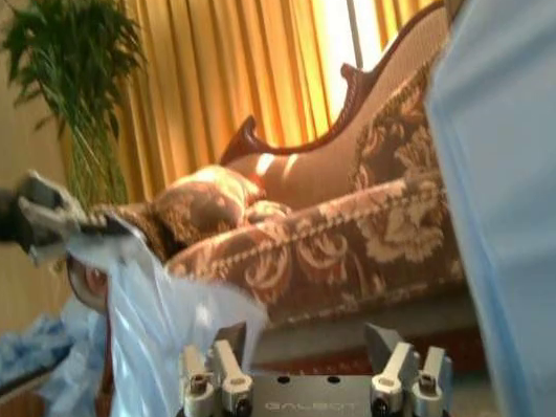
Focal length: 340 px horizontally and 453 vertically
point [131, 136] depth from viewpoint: 8.9 feet
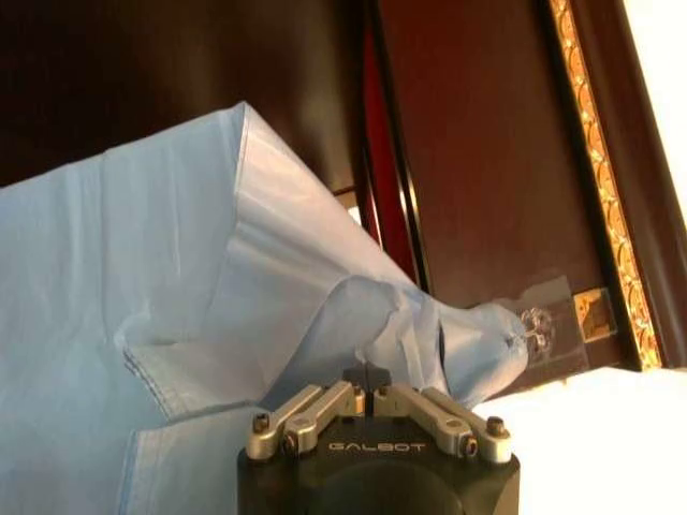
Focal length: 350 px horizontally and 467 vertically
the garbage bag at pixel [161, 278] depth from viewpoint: 0.8 feet
